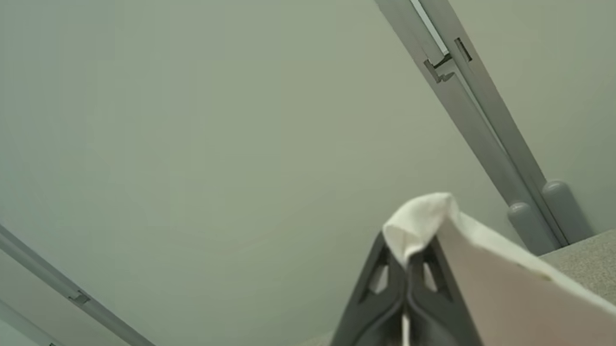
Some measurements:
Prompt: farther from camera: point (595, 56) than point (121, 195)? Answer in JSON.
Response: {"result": false}

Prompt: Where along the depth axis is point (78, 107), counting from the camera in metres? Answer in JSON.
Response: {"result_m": 0.716}

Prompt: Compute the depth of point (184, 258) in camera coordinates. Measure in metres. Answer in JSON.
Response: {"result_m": 0.822}

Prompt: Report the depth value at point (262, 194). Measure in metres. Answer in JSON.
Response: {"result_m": 0.701}

